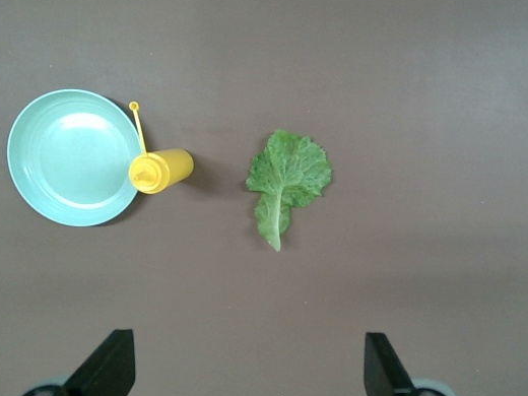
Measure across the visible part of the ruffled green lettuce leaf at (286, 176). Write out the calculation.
True span ≈ 14.1 cm
Edge pixels: (256, 218), (313, 141)
Span in the image = √((313 - 256)² + (218 - 141)²) = 96 px
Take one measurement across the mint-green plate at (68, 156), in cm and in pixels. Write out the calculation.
True span ≈ 19.7 cm
Edge pixels: (74, 89), (74, 225)
Span in the image = 225 - 89 = 136 px
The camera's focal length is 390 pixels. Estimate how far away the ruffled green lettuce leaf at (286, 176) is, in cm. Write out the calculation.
Depth = focal length · true span / span in the image = 390 · 14.1 / 96 = 57.3 cm
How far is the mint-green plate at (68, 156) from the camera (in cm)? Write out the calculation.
Depth = focal length · true span / span in the image = 390 · 19.7 / 136 = 56.5 cm
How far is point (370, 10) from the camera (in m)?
0.554
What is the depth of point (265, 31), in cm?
55.9
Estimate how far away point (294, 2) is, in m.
0.553
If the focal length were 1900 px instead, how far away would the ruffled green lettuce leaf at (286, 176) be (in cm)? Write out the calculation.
Depth = focal length · true span / span in the image = 1900 · 14.1 / 96 = 279.1 cm
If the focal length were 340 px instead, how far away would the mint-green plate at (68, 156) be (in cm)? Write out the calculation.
Depth = focal length · true span / span in the image = 340 · 19.7 / 136 = 49.2 cm
